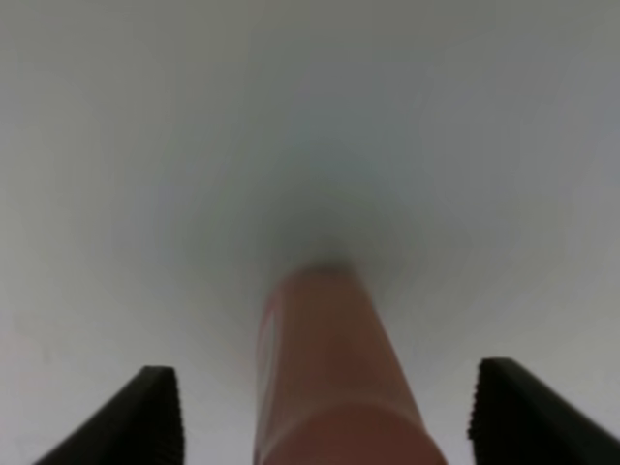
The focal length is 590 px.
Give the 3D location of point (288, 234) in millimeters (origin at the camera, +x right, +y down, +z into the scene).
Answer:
(-6, 1, 163)

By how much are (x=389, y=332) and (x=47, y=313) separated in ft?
0.311

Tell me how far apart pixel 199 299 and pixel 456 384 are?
0.259 ft

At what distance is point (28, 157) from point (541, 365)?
0.154 m

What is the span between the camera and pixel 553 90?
162 mm

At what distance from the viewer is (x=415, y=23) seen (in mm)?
156

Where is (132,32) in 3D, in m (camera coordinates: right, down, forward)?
(-0.045, -0.050, 0.152)

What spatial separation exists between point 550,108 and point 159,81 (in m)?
0.106

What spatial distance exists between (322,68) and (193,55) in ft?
0.110

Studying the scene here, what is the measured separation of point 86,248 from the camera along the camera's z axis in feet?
0.523

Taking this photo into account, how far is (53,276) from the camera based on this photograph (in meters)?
0.160

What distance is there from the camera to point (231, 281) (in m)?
0.164

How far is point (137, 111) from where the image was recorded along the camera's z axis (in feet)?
0.508

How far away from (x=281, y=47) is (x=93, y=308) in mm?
87

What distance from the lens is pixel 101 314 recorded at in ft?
0.534

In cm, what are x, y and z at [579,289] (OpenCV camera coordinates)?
(7.8, 1.7, 17.2)

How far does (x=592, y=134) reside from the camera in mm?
165

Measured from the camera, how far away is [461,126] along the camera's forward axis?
0.531 feet
